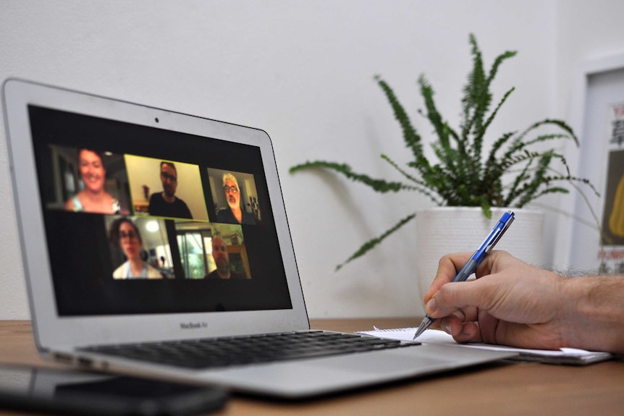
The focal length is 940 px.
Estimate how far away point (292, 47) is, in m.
1.094
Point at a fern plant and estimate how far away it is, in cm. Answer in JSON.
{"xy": [468, 153], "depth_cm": 112.4}
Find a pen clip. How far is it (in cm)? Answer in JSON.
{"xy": [502, 230], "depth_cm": 77.6}
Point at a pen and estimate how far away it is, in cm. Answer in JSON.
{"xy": [475, 260], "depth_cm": 77.9}
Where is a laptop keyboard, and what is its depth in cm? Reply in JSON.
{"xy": [247, 348], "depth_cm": 62.7}
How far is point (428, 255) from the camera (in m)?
1.065
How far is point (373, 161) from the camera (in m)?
1.184
